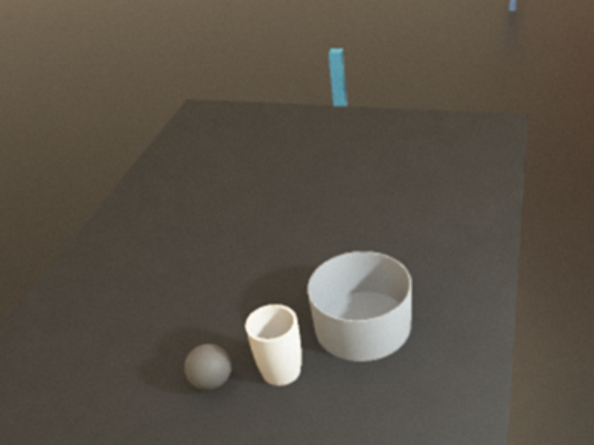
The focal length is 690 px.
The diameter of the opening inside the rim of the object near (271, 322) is 2.2in.
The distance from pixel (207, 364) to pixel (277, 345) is 3.7in.
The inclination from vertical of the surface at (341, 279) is 2 deg.
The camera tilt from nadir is 54 deg.
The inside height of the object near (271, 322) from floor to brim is 3.2in.
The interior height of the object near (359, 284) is 2.8in.
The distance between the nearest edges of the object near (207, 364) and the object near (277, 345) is 1.2in.
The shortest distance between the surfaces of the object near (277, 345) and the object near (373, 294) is 1.3in.
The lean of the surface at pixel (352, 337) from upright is 1 deg.
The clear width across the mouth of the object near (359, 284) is 5.2in.
